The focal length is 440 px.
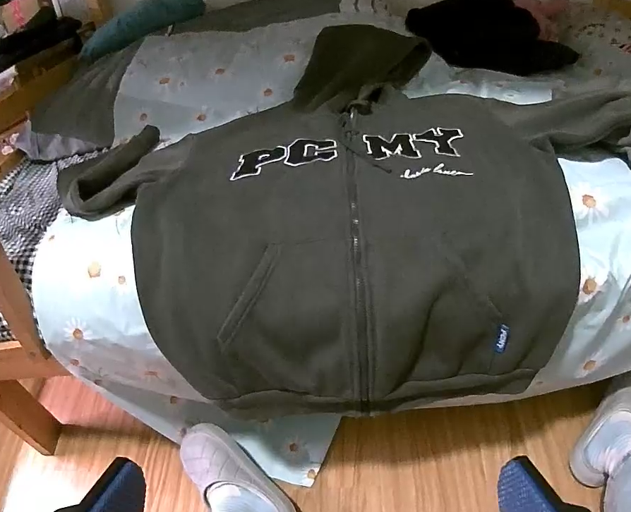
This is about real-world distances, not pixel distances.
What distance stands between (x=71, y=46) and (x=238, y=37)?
2.282 feet

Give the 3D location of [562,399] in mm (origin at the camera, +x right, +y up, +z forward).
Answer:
(527, -281, 781)

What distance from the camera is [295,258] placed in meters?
0.529

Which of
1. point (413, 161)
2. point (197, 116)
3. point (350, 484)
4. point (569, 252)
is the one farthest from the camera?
point (197, 116)

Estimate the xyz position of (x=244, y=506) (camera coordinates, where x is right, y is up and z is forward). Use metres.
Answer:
(-0.118, -0.396, 0.610)

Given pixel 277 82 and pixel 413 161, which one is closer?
pixel 413 161

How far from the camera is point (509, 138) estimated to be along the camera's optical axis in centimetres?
60.7

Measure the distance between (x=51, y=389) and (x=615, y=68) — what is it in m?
1.775

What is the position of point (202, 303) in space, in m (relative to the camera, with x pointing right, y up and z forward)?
(-0.140, -0.056, 0.525)

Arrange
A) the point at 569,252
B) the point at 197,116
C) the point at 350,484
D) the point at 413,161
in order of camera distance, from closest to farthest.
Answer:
the point at 569,252 < the point at 413,161 < the point at 350,484 < the point at 197,116

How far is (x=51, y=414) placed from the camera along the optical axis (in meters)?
0.892

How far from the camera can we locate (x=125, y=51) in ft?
3.544

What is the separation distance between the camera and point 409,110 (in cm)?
72.6

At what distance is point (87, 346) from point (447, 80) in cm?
87.3

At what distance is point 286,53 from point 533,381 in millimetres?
845

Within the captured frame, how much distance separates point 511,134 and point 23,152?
3.651 feet

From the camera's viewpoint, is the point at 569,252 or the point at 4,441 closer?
the point at 569,252

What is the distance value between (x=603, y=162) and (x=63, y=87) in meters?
1.243

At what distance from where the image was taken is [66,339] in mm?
573

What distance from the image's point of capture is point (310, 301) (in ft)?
1.685

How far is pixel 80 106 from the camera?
924 millimetres

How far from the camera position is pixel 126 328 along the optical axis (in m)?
0.557

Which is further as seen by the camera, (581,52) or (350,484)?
(581,52)
